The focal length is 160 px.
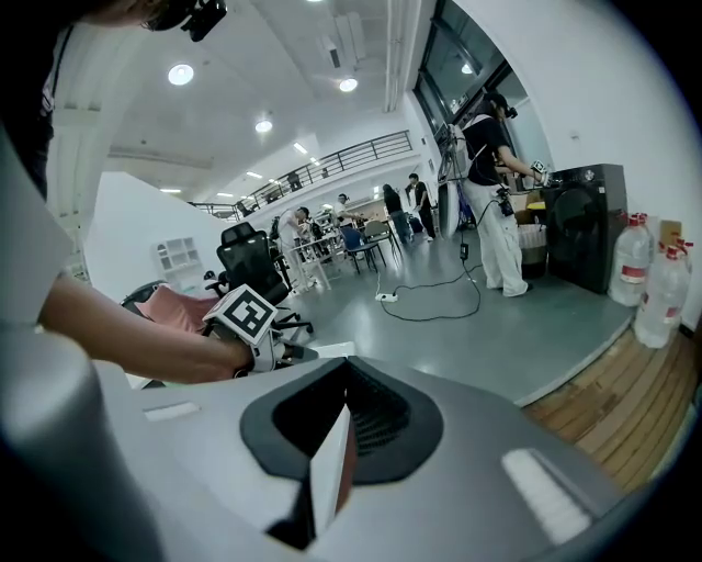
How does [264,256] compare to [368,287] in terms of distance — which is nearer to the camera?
[264,256]

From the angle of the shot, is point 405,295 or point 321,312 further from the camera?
point 321,312

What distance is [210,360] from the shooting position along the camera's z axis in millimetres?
153

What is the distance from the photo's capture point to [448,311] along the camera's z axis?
1123mm

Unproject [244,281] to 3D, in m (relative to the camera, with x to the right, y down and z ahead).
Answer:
(-0.994, 0.068, 1.452)

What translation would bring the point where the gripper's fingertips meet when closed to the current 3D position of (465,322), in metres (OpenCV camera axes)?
(0.797, 0.265, 0.842)

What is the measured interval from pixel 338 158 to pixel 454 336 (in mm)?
6246

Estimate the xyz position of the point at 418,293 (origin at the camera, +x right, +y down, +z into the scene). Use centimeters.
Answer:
(68.3, 18.3, 151.2)

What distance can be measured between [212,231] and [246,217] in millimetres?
2808

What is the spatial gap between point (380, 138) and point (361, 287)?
18.065 feet

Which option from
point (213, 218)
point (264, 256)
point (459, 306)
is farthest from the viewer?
point (213, 218)

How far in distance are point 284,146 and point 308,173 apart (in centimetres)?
171.5

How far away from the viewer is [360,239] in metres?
2.829

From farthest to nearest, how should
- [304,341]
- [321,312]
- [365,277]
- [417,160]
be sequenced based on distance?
[417,160], [365,277], [321,312], [304,341]

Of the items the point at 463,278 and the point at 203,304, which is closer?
the point at 203,304

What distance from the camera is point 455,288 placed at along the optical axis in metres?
1.366

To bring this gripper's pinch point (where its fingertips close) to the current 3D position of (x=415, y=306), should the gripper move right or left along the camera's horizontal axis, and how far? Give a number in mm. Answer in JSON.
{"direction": "right", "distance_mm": 580}

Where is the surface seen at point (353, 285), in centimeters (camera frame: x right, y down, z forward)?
(9.0, 15.6, 226.4)

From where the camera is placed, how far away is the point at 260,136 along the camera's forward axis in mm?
4613

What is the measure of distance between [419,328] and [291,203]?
620.6cm

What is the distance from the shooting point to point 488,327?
817mm

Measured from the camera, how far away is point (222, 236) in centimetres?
137.7

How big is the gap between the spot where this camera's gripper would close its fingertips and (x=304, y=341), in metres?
1.380

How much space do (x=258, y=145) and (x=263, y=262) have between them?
6497 millimetres

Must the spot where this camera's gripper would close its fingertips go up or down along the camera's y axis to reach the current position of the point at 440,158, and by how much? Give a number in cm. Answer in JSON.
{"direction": "up", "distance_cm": 331.9}

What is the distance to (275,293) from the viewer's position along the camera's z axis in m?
1.203

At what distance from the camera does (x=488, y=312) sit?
3.054 ft
